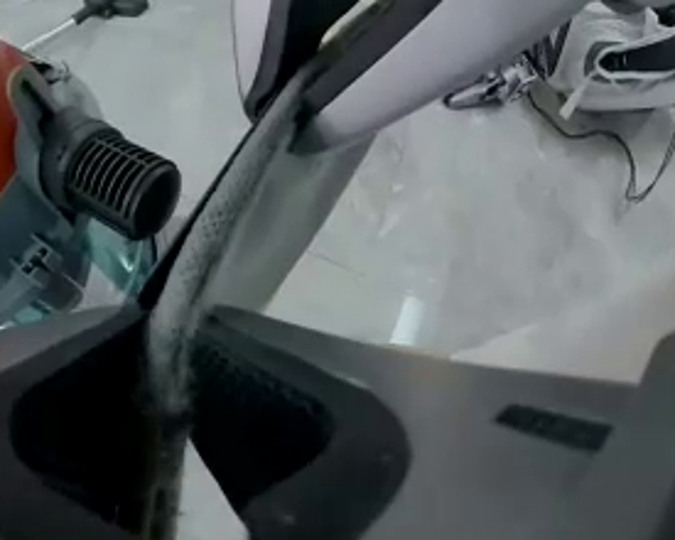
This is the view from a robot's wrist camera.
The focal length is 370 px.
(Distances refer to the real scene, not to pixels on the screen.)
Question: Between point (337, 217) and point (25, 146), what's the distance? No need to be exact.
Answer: 50 cm

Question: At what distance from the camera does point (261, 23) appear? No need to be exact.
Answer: 9 cm

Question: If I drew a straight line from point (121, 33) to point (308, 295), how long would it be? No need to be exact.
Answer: 83 cm

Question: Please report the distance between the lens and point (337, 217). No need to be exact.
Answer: 62 cm

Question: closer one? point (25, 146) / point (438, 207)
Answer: point (25, 146)

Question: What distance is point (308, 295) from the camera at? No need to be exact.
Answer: 57 cm

